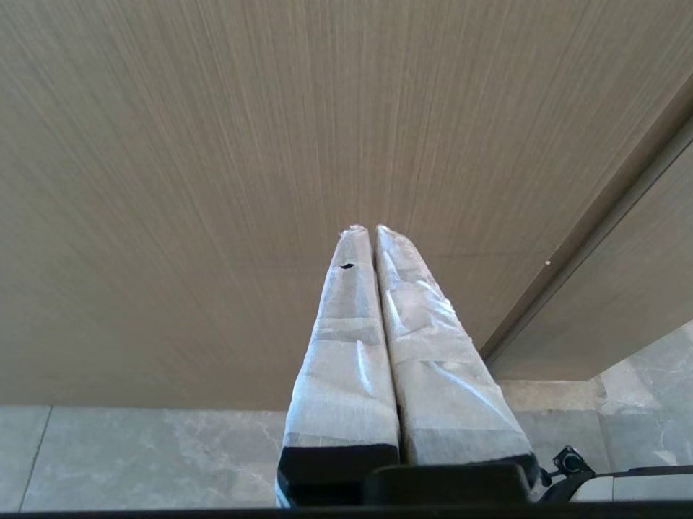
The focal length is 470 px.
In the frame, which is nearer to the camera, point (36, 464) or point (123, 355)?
point (123, 355)

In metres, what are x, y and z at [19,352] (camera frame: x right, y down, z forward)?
(-0.372, 0.107, 0.519)

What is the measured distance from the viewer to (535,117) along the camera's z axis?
0.24 m

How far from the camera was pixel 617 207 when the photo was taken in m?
0.35

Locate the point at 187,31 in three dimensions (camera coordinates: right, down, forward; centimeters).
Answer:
(-6.4, -9.1, 18.7)

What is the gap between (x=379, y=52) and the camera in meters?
0.19

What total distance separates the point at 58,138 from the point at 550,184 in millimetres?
276

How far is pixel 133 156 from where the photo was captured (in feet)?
0.81

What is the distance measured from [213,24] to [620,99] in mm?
198

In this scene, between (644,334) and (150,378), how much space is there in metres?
0.62

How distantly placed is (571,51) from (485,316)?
0.888 feet

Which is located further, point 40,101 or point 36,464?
point 36,464

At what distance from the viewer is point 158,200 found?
0.921 ft

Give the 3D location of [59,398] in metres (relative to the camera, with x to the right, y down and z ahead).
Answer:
(-0.437, 0.212, 0.695)

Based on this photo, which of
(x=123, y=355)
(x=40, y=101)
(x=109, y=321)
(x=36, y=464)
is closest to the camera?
(x=40, y=101)

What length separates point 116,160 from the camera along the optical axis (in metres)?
0.25

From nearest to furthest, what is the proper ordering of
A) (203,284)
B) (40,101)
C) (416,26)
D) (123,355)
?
(416,26)
(40,101)
(203,284)
(123,355)

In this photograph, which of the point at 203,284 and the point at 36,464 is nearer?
the point at 203,284

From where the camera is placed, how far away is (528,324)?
1.790 ft

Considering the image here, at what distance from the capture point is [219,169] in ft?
0.84

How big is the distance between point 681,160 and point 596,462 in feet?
1.85

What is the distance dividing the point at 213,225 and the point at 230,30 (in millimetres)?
142

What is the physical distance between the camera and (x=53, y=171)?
0.847ft
